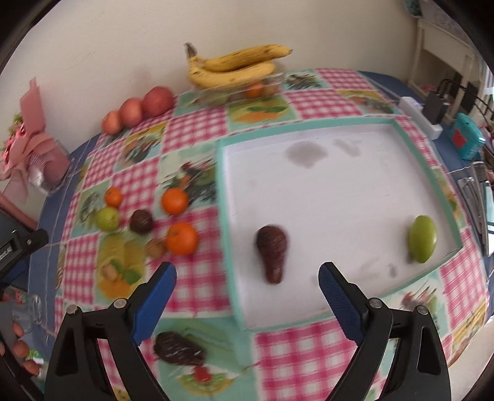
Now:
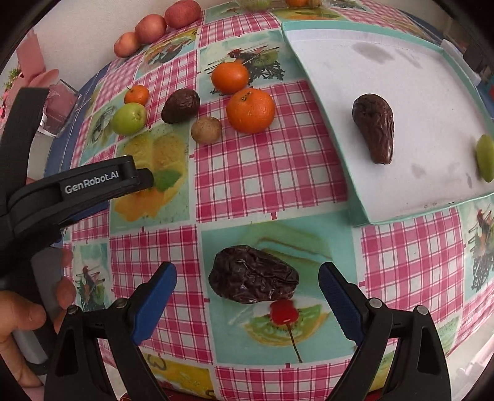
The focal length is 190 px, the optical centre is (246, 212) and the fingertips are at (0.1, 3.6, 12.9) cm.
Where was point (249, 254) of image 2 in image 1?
[174, 337]
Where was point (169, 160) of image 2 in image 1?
[134, 262]
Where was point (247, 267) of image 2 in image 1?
[172, 345]
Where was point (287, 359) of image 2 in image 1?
out of view
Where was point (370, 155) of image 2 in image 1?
[266, 275]
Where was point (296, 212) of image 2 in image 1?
[209, 314]
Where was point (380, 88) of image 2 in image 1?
[299, 200]
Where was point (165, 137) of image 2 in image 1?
[131, 242]
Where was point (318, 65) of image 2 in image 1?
[244, 185]
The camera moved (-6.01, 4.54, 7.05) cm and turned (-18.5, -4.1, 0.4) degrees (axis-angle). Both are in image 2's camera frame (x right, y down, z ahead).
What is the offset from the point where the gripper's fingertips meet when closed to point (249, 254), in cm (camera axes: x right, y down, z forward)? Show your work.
Match in image 1: (174, 337)
Lens distortion: too large to triangulate
Estimated depth: about 11.2 cm
Right of the camera = (x - centre x) * depth / focal length = (249 - 246) * 11.2 / 190 = 0.2 cm
Down from the camera = (y - centre y) * depth / focal length = (254 - 212) * 11.2 / 190 = 2.5 cm
Offset = (right, down, depth) - fingertips = (0.2, 2.5, 11.2) - (0.1, 3.6, 12.9) = (0.1, -1.1, -1.7) cm
Would closing now pinch that exact spot? maybe
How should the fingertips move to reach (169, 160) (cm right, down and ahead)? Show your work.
Match in image 1: (134, 262)
Lens distortion: too large to triangulate
Estimated depth: about 16.8 cm
Right of the camera: about -7.4 cm
Down from the camera: about -5.0 cm
Offset = (right, down, depth) - fingertips = (-7.4, -5.0, 16.8) - (0.1, 3.6, 12.9) = (-7.5, -8.6, 3.9) cm
Would closing now pinch that exact spot? no
